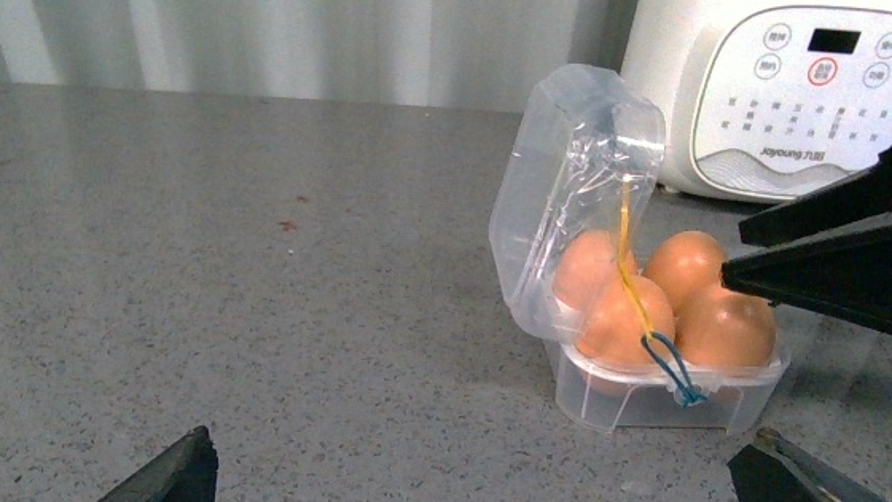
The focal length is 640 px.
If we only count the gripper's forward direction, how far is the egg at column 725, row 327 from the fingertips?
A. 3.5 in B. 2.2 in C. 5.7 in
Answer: C
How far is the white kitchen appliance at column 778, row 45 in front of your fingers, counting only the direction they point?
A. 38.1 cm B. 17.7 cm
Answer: A
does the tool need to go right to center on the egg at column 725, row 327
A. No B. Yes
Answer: B
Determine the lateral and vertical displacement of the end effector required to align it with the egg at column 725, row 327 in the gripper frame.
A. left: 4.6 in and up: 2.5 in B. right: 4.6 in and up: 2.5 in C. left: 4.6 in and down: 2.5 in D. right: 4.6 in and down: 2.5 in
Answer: D
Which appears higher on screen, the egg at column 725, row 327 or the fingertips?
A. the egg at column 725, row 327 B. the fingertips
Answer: A
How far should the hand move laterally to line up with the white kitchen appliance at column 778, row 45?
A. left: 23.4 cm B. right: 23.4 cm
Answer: B
